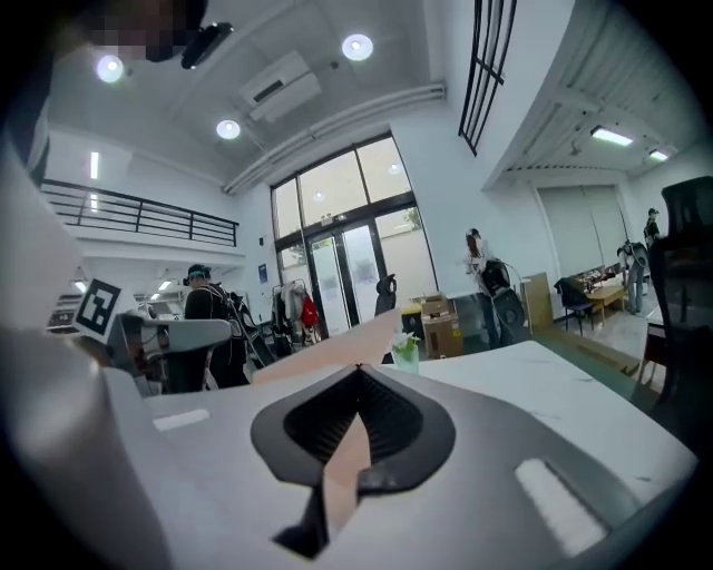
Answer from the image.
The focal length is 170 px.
What is the distance between the camera and the hall located at (481, 278)? (in m) Format: JSON Answer: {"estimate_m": 1.63}
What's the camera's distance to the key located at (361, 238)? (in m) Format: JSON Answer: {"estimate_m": null}
